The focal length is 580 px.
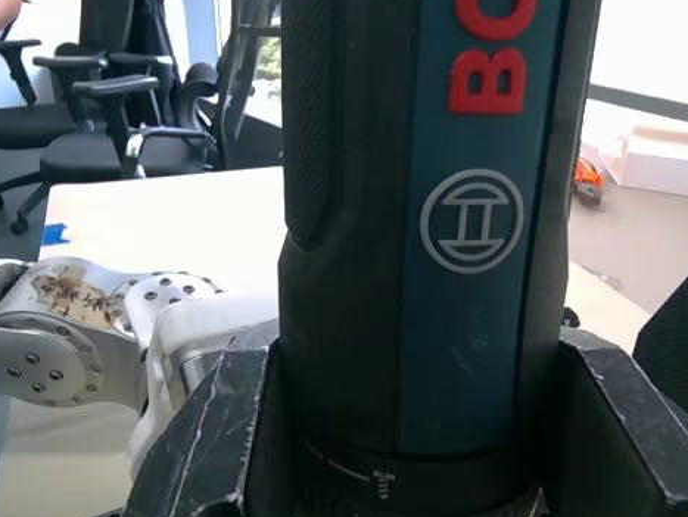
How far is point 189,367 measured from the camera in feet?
0.468

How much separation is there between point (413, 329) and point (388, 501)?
2.5 cm

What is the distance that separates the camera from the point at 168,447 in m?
0.064

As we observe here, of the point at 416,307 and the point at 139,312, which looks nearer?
the point at 416,307

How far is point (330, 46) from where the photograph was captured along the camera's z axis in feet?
0.203

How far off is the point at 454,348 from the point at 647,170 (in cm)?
65.8

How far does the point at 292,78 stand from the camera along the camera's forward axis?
66 mm

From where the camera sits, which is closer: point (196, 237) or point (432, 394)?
point (432, 394)

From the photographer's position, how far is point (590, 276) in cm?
45.4

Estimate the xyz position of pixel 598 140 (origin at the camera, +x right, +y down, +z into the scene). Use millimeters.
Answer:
(308, -142, 682)

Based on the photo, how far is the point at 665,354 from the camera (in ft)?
0.499

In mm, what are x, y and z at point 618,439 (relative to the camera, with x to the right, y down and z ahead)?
(30, 20, 61)

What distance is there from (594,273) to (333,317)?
443 mm

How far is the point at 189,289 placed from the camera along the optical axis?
0.885 feet

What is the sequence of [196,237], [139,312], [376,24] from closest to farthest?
[376,24] → [139,312] → [196,237]

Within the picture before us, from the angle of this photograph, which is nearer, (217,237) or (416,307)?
(416,307)

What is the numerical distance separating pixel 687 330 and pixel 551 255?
0.343 ft

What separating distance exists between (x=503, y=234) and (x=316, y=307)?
2.4cm

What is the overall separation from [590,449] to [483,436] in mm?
13

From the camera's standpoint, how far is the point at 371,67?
2.37 inches

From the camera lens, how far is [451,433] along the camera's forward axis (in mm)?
71

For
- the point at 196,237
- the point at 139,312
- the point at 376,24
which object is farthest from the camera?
the point at 196,237

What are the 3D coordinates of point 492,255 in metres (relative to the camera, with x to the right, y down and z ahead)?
(0.017, 0.000, 0.064)
